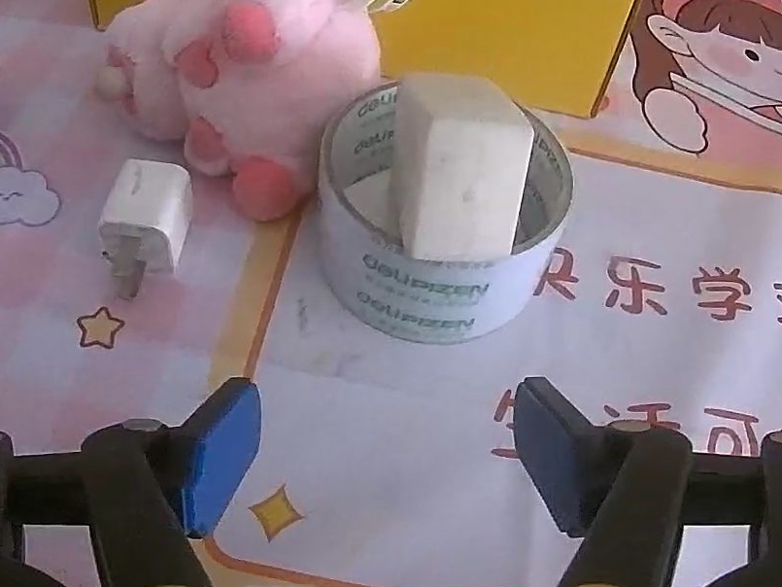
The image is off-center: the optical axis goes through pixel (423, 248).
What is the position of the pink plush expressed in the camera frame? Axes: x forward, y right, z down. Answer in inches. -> (8.6, -1.7, -1.9)
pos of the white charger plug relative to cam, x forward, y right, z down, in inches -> (8.7, -3.0, 0.0)
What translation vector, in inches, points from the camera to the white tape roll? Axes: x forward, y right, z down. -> (8.6, 0.7, 1.0)
